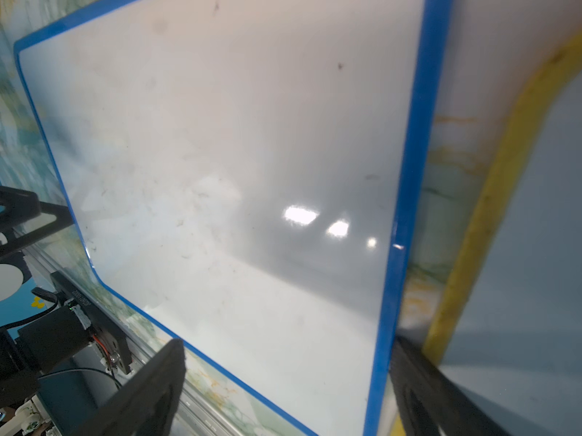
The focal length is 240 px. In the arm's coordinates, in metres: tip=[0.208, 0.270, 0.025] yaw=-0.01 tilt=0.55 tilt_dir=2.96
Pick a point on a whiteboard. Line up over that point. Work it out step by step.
Whiteboard: pixel (227, 126)
Going straight down, the gripper lands at: (303, 314)
Gap right in the image ≈ -0.036 m
Gap up in the image ≈ 0.077 m
Image right, in the arm's axes = (cos(yaw), sin(yaw)) = (cos(-0.01), sin(-0.01)) = (1.000, -0.010)
Image up, in the arm's axes = (-sin(yaw), cos(yaw)) = (0.010, 1.000)
Move = gap right × image right + gap up × image up = -0.036 × (1.000, -0.010) + 0.077 × (0.010, 1.000) = (-0.035, 0.077) m
Goal = tip + move = (0.208, 0.270) + (-0.035, 0.077) = (0.173, 0.347) m
Length of the move = √((-0.035)² + 0.077²) = 0.085 m
Already lined up (within 0.02 m)? 0.085 ≥ 0.02, so no
